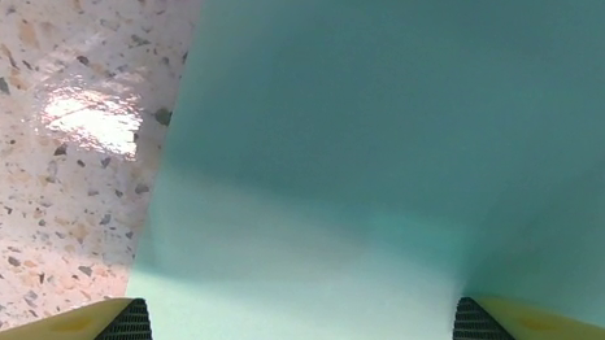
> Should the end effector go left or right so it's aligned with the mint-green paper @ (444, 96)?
right
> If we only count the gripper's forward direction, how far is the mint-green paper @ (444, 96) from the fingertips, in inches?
0.4 in
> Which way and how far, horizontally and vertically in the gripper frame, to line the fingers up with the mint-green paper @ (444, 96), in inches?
0.9 in right / 1.6 in up
